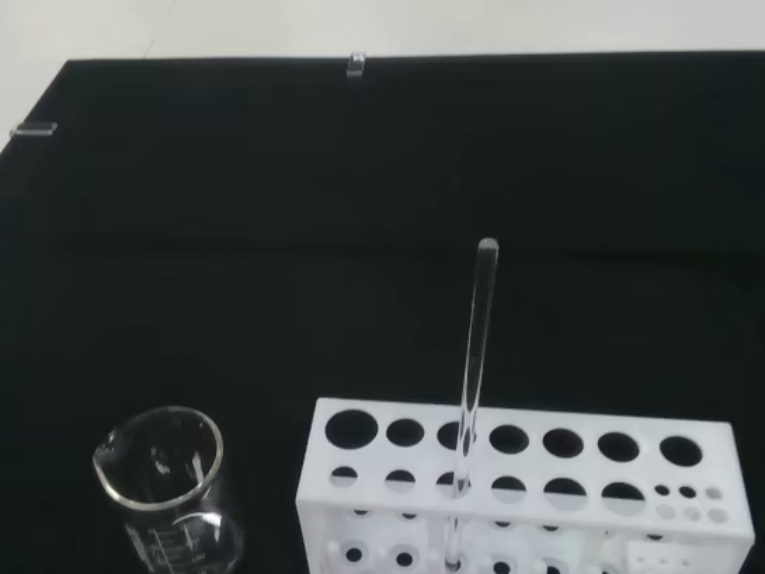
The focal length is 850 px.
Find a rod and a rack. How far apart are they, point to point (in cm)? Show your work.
Rod: at (472, 366), depth ≈ 38.7 cm
Rack: at (521, 511), depth ≈ 43.4 cm
Difference across the image ≈ 8.2 cm
Depth difference = 43.4 − 38.7 = 4.7 cm
Total distance = √(difference across the image² + depth difference²) = √(8.2² + 4.7²) = 9.5 cm
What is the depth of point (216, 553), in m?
0.500
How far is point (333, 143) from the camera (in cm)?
85.0
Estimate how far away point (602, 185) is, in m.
0.767
